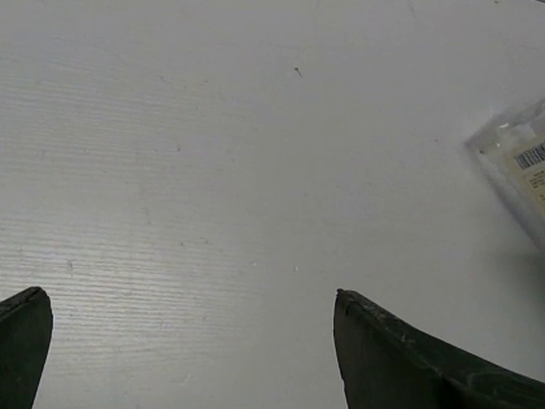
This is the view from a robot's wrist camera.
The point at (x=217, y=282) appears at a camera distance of 35.8 cm.
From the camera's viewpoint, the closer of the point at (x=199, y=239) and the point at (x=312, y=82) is the point at (x=199, y=239).
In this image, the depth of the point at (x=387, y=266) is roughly 43.0 cm.
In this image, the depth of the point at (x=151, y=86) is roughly 38.6 cm.
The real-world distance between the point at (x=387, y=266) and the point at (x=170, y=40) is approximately 25.3 cm.
